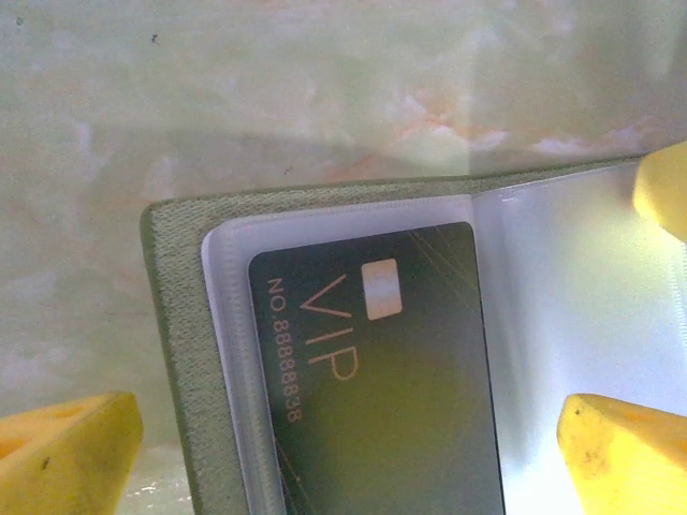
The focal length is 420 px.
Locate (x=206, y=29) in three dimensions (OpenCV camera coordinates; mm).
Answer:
(-33, -55, 102)

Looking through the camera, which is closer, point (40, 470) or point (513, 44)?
point (40, 470)

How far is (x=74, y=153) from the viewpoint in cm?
9.7

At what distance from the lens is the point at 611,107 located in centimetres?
12.3

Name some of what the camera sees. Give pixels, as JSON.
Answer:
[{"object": "dark VIP card", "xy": [376, 376]}, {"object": "open card holder", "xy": [177, 323]}]

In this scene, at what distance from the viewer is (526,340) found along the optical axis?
114 millimetres

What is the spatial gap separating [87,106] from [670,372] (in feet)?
0.55

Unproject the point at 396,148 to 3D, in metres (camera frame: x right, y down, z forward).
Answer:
(0.014, -0.029, 0.111)

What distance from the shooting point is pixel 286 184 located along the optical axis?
0.349ft

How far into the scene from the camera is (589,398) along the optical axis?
85 mm

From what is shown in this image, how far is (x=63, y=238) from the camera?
9.8 cm

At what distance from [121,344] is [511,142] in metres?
0.12

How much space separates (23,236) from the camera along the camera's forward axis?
96mm

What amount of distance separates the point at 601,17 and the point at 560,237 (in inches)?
2.62

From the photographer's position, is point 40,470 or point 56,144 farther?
point 56,144

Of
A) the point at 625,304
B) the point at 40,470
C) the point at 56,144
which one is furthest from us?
the point at 625,304

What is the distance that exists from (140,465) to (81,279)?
4.8 cm

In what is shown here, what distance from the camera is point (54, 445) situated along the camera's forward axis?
0.07m
